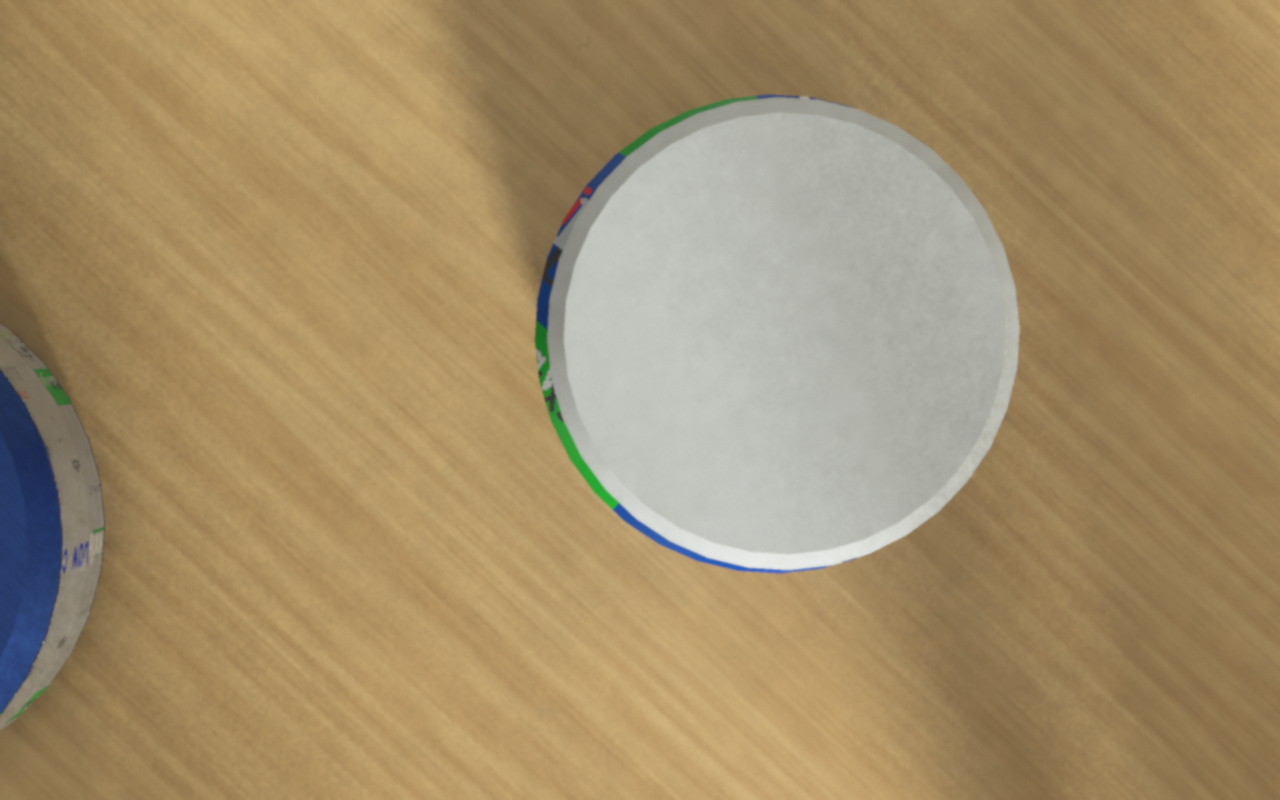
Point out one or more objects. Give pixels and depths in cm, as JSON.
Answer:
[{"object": "jar", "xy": [776, 333], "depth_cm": 24.9}]

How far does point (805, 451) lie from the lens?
0.25 meters

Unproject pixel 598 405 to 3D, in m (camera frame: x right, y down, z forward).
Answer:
(-0.005, 0.001, 0.250)

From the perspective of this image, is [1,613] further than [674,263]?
Yes

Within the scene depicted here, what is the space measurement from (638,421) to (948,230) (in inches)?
1.68

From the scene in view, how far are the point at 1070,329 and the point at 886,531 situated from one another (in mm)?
122

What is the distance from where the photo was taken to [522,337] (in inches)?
14.23

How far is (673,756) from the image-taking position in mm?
363

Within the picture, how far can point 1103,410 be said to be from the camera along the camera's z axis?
36.2cm

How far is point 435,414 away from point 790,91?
0.08m

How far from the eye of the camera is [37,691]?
0.35 m

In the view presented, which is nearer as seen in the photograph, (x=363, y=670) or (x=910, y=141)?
(x=910, y=141)

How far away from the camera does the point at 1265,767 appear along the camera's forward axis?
0.36m

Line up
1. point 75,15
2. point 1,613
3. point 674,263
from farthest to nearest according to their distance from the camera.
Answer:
point 75,15 → point 1,613 → point 674,263

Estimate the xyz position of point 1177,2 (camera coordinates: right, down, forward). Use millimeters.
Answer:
(91, -67, 360)

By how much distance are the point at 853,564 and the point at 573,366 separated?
0.12 meters

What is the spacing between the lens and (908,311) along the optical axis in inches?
9.81

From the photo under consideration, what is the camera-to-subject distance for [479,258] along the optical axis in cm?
36.1
